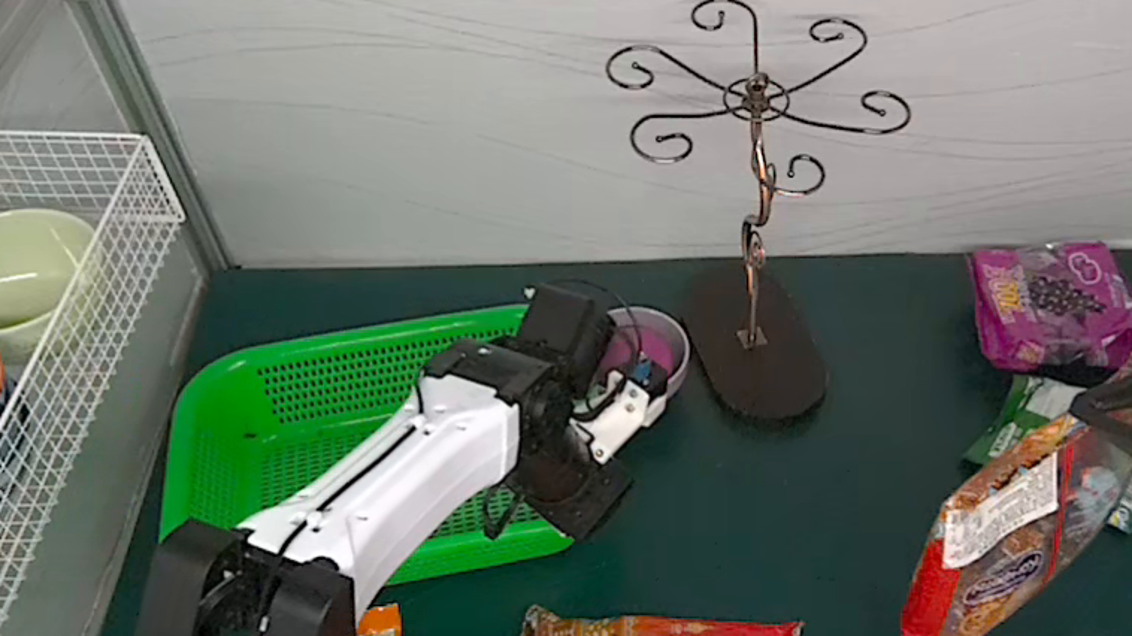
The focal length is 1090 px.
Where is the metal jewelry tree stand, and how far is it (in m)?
(756, 338), 1.145 m
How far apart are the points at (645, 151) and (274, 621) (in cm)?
47.0
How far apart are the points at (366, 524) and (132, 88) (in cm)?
73.3
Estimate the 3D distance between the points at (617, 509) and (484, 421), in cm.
21.5
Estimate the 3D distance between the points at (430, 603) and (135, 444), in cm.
38.9
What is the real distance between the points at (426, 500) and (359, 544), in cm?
5.6
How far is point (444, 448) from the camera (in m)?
0.597
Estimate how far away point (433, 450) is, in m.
0.594
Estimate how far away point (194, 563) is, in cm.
49.1
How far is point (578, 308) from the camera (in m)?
0.757
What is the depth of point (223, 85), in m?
1.091
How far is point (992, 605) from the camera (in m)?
0.789
